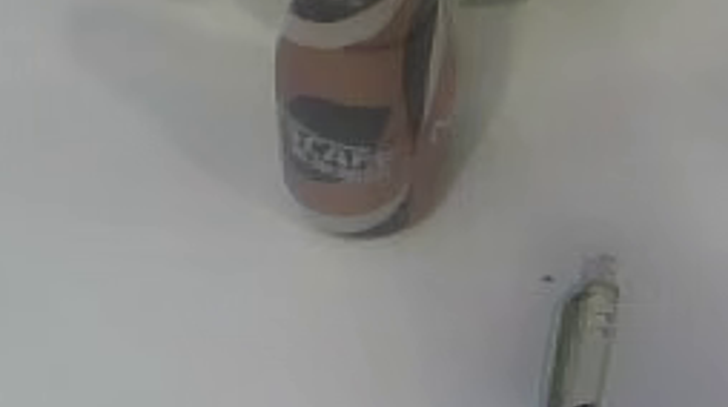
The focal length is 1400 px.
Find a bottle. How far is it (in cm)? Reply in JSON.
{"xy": [368, 35], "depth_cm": 39.2}
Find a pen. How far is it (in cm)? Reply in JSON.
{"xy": [583, 322], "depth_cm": 45.5}
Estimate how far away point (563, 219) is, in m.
0.48
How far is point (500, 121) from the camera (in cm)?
50.2
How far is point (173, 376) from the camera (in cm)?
47.1
